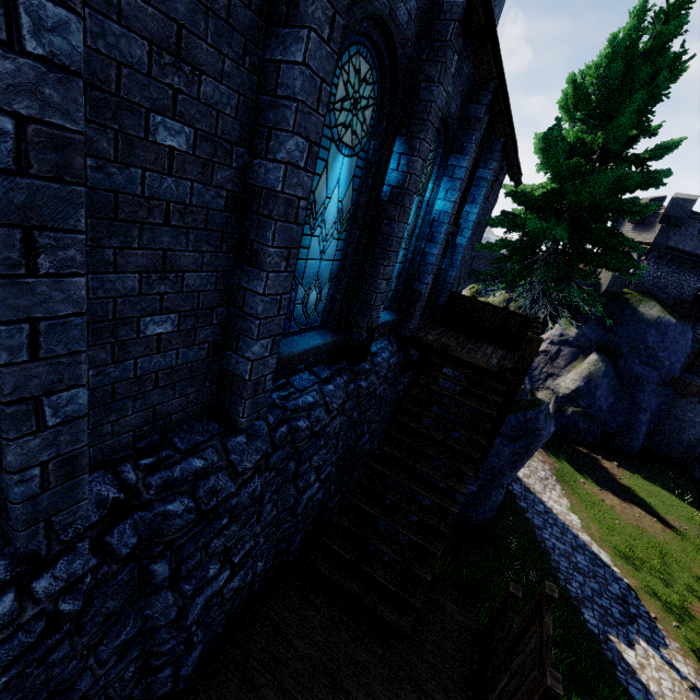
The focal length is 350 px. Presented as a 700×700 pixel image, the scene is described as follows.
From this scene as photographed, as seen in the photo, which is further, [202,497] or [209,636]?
[209,636]

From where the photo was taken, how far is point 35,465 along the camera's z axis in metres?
2.20

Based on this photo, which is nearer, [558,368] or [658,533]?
[658,533]

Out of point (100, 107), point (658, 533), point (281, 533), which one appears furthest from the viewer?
point (658, 533)

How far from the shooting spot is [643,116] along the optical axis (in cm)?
1048

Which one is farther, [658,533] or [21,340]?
[658,533]

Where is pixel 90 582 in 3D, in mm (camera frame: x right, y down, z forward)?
(-2100, 1879, 2830)

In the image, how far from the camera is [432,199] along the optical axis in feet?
25.5

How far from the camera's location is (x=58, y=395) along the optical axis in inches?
84.8

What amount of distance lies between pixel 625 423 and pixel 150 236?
3113 centimetres

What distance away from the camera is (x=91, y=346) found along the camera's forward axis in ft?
8.68

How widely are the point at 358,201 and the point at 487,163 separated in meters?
6.97

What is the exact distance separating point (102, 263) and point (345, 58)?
11.3 feet

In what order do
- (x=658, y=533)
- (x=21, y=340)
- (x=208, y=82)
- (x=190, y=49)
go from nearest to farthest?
(x=21, y=340) < (x=190, y=49) < (x=208, y=82) < (x=658, y=533)

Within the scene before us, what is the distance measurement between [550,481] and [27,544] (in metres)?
22.0

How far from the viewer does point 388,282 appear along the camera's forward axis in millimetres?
6340

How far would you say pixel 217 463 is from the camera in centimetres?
381

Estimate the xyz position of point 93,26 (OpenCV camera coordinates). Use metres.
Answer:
(-1.45, -1.83, 1.98)

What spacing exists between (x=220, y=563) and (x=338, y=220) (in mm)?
4764

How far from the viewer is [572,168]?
11523 mm

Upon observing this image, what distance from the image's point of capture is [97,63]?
2.05m

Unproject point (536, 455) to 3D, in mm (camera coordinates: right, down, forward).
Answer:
(11014, 6234, 20672)

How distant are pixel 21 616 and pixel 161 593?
1347mm
